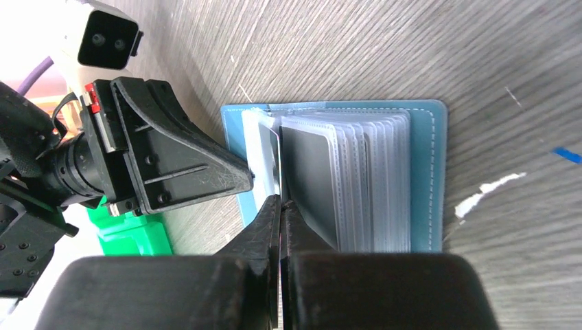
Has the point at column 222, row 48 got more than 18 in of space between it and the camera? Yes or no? No
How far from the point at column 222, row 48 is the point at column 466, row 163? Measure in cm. 16.9 cm
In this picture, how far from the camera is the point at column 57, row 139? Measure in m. 0.243 m
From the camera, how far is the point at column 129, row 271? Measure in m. 0.033 m
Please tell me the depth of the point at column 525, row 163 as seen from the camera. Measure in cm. 9.6 cm
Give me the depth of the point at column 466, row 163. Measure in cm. 10.9 cm
